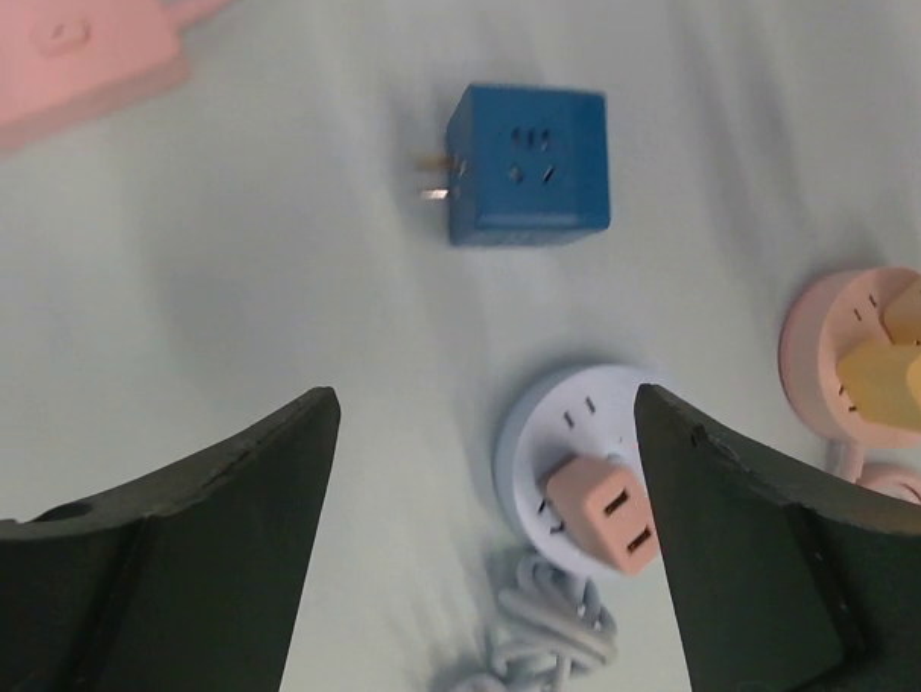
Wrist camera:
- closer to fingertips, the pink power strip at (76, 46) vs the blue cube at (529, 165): the blue cube
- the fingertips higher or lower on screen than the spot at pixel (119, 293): lower
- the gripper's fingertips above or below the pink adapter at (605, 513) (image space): above
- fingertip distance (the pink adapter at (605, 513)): 10.9 centimeters
